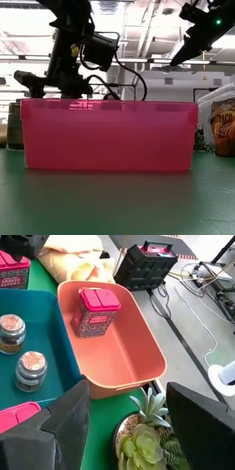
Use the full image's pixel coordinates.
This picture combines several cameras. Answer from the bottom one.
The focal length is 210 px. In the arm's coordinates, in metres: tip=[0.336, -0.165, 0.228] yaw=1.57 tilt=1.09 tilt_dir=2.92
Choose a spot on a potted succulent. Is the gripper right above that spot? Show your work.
Potted succulent: at (144, 444)
Where the gripper would land: (53, 468)
Gap right in the picture ≈ 0.089 m
Gap up in the picture ≈ 0.020 m
Picture right, in the arm's axes = (cos(yaw), sin(yaw)) = (cos(1.57), sin(1.57)) = (0.001, 1.000)
Picture up, in the arm's axes = (-sin(yaw), cos(yaw)) = (-1.000, 0.001)
Move = gap right × picture right + gap up × picture up = 0.089 × (0.001, 1.000) + 0.020 × (-1.000, 0.001) = (-0.020, 0.089) m
Goal = tip + move = (0.336, -0.165) + (-0.020, 0.089) = (0.316, -0.076) m
Distance to move = √((-0.020)² + 0.089²) = 0.091 m
Lined up (within 0.02 m)? 0.091 ≥ 0.02, so no
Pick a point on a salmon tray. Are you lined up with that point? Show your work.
Salmon tray: at (144, 359)
Where the gripper would land: (53, 468)
Gap right in the picture ≈ 0.124 m
Gap up in the picture ≈ 0.181 m
Picture right, in the arm's axes = (cos(yaw), sin(yaw)) = (cos(1.57), sin(1.57)) = (0.001, 1.000)
Picture up, in the arm's axes = (-sin(yaw), cos(yaw)) = (-1.000, 0.001)
Move = gap right × picture right + gap up × picture up = 0.124 × (0.001, 1.000) + 0.181 × (-1.000, 0.001) = (-0.181, 0.124) m
Goal = tip + move = (0.336, -0.165) + (-0.181, 0.124) = (0.155, -0.041) m
Distance to move = √((-0.181)² + 0.124²) = 0.219 m
Lined up (within 0.02 m)? 0.219 ≥ 0.02, so no
